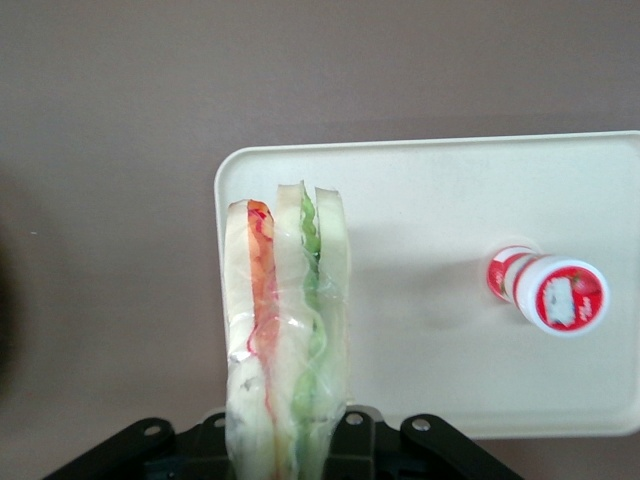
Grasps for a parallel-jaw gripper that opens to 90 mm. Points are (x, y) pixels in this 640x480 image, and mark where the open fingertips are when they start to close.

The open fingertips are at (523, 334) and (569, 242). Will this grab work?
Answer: Yes

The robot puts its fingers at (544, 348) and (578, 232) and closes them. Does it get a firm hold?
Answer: Yes

